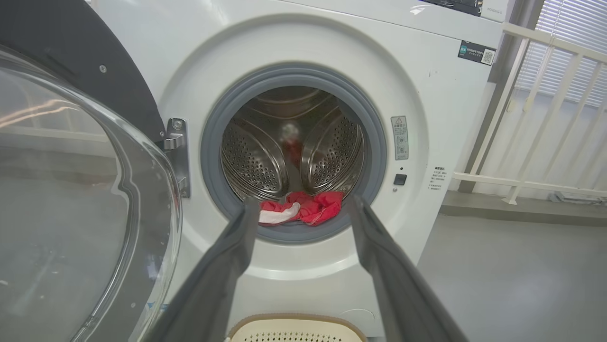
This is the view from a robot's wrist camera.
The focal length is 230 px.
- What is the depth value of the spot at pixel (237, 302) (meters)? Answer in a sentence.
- The range from the camera to the spot at pixel (237, 302) is 0.497 m.
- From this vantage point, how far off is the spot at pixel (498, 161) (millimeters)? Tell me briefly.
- The spot at pixel (498, 161) sits 1316 mm from the camera.
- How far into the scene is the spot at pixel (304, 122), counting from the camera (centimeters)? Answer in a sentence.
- Along the camera's viewing axis, the spot at pixel (304, 122) is 73.6 cm out.
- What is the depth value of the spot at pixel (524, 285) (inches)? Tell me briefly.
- The depth of the spot at pixel (524, 285) is 32.9 in.
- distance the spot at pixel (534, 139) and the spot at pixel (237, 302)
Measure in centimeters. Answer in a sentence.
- The distance separating the spot at pixel (534, 139) and the spot at pixel (237, 302) is roughly 166.0 cm.
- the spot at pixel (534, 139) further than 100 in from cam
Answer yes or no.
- No
